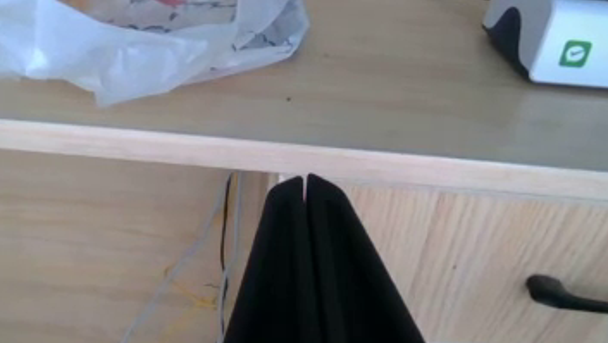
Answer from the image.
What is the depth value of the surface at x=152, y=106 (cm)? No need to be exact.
About 31 cm.
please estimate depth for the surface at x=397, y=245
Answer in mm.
About 323 mm.
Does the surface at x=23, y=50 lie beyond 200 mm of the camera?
Yes.
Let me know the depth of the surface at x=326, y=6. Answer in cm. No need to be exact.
About 47 cm.
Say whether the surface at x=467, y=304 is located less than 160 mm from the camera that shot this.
No.
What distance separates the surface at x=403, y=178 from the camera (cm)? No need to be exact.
About 30 cm.
